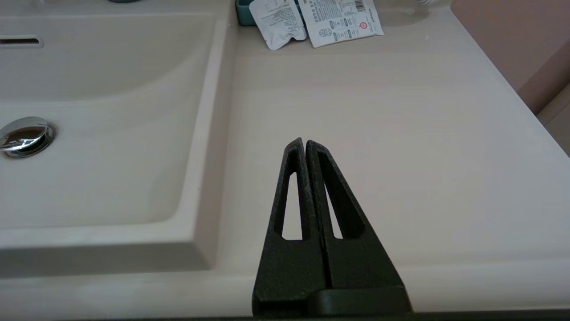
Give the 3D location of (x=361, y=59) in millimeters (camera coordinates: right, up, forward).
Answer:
(113, 153, 421)

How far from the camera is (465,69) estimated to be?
0.403 metres

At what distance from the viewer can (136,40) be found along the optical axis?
410 millimetres

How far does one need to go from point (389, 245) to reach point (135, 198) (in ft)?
0.934

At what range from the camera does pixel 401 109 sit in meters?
0.358

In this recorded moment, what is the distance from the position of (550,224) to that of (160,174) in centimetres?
41.4

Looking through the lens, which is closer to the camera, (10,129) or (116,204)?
(116,204)

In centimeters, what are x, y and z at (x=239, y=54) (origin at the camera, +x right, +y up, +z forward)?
(-7.0, 16.3, 43.1)

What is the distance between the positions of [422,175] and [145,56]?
1.355 ft

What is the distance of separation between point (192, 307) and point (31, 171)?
32.2 centimetres

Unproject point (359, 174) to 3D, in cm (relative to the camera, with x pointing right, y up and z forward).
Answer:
(7.8, -1.2, 30.3)

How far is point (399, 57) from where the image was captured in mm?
421

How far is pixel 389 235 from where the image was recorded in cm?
26.3

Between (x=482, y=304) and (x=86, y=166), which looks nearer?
(x=482, y=304)

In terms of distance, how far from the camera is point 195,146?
0.877ft

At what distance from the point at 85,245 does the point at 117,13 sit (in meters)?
0.337

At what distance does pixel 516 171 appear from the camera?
0.987 feet

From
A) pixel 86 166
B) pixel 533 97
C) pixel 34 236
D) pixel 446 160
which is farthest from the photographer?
pixel 533 97

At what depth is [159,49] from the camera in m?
0.418

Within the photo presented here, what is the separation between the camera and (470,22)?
56.0 cm

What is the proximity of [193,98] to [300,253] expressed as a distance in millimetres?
351

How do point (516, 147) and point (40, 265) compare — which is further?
point (516, 147)

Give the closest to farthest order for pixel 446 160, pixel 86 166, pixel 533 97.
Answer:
pixel 446 160, pixel 86 166, pixel 533 97
